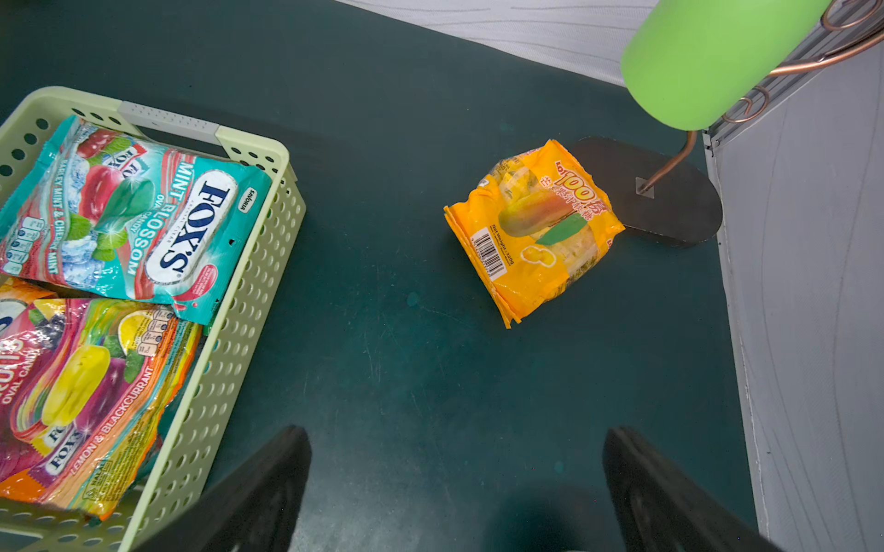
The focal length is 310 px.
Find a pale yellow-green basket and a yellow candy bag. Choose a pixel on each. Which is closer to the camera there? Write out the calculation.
Pale yellow-green basket: pixel (207, 397), depth ≈ 23.1 cm
Yellow candy bag: pixel (535, 225), depth ≈ 33.3 cm
Depths: 23.1 < 33.3
Answer: pale yellow-green basket
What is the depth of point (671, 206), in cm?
41.4
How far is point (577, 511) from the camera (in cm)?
29.6
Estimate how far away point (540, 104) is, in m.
0.461
